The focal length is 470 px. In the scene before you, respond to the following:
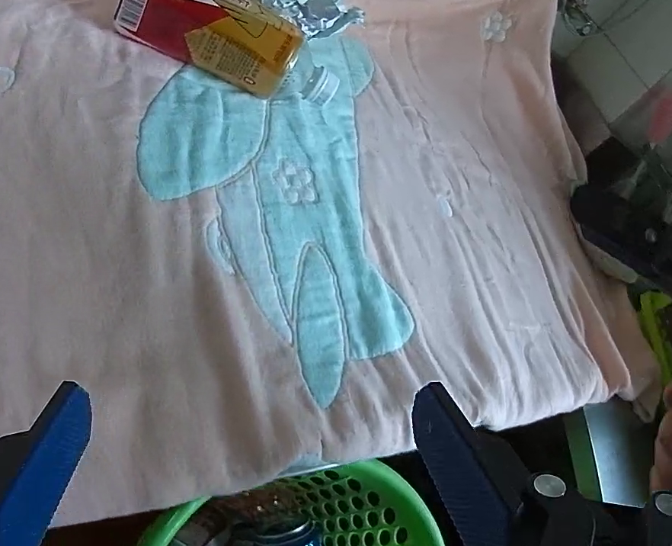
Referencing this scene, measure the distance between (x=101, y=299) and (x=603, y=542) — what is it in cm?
22.5

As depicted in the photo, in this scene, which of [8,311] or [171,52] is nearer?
[8,311]

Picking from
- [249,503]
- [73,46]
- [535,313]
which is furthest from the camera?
[535,313]

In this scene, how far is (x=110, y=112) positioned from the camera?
0.267 metres

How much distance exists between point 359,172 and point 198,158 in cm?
14.4

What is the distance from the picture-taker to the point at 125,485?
172 millimetres

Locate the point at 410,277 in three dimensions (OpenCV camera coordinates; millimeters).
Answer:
(57, 4, 359)

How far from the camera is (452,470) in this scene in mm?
96

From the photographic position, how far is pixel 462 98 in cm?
58.8

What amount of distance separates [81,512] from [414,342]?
9.30 inches

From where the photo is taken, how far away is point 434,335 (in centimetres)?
34.5

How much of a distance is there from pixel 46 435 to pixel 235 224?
216 millimetres

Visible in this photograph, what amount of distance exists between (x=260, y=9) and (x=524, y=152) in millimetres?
457

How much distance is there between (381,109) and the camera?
46.2cm

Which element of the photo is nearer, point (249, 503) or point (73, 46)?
point (73, 46)

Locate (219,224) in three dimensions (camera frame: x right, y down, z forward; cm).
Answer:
(-7.1, -3.0, 28.1)

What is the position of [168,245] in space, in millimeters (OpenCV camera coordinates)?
(-93, -16, 251)

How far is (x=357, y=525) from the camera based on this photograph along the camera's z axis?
0.386 m

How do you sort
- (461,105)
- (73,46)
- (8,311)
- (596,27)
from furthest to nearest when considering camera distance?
(596,27) > (461,105) > (73,46) > (8,311)

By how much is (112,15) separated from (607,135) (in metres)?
0.764

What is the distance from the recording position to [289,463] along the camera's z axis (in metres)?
0.215

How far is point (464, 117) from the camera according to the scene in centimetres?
57.6

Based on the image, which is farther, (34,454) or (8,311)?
(8,311)
